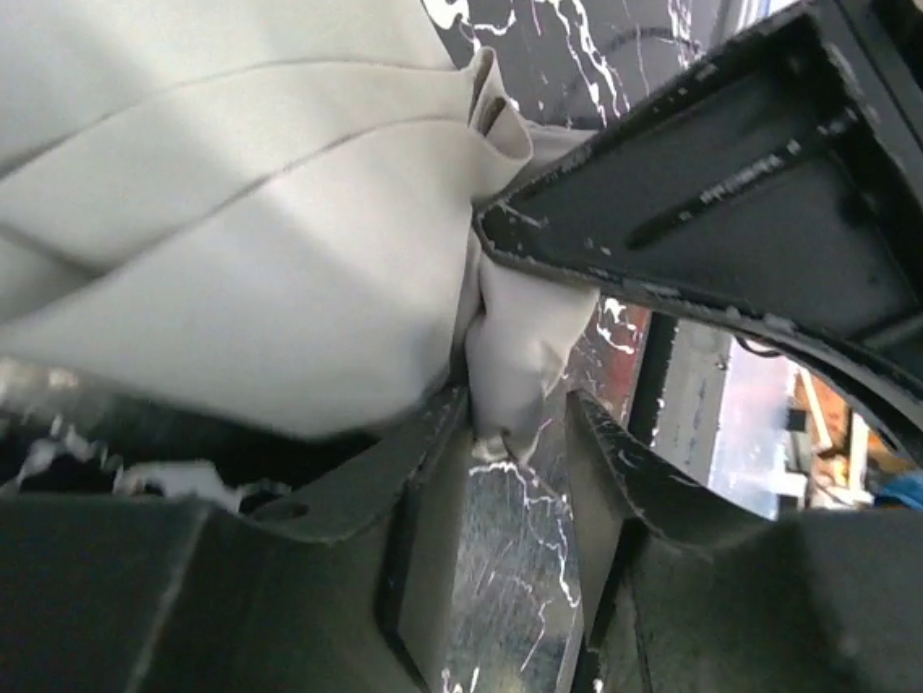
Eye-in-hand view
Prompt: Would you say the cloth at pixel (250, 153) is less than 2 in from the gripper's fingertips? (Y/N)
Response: N

